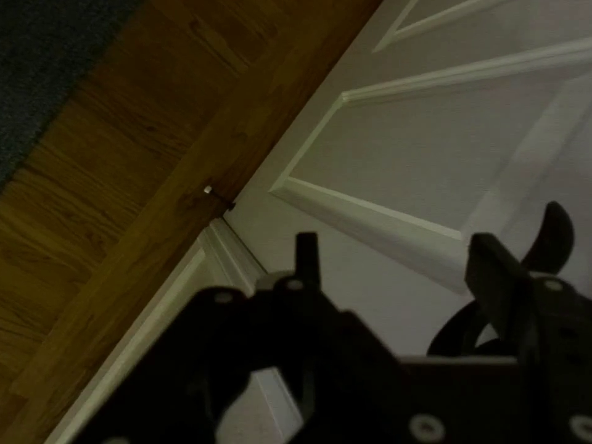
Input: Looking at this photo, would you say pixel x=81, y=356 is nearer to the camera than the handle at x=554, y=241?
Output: no
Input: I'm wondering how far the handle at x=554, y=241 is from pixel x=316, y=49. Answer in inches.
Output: Estimated: 40.0 inches.
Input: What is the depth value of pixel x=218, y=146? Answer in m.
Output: I'd say 1.100 metres.
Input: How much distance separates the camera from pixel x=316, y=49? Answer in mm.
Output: 1133 millimetres from the camera.
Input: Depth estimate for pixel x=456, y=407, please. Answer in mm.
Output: Around 80 millimetres.
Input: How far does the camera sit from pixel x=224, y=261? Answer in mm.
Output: That's 818 millimetres.
